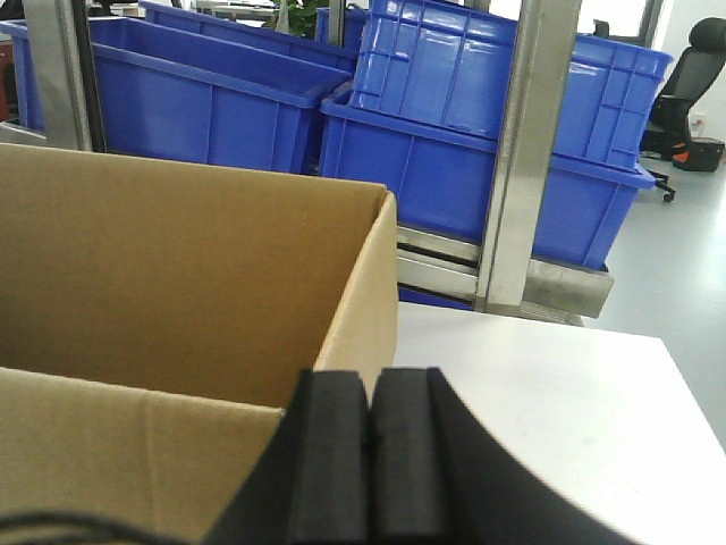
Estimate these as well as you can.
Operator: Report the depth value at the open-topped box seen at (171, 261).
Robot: 18.5 inches
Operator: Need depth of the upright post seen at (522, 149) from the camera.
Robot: 28.9 inches
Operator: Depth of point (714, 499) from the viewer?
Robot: 19.8 inches
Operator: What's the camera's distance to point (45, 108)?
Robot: 32.1 inches
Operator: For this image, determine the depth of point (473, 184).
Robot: 30.9 inches
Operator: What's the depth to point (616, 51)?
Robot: 28.1 inches
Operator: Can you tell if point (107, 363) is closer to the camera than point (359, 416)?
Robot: Nope
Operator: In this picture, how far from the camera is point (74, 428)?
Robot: 8.1 inches
